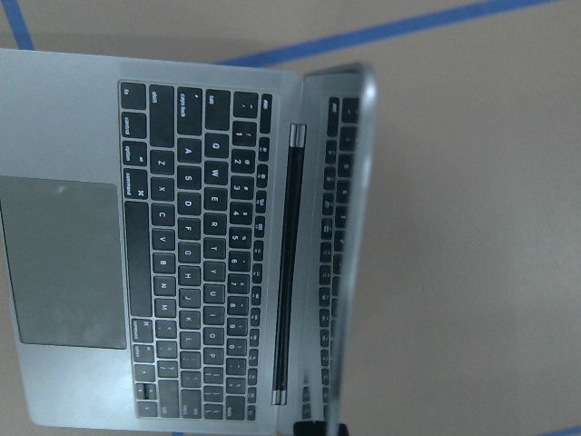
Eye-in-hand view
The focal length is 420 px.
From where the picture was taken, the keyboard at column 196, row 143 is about 260mm away.
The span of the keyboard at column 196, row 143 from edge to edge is 92mm.
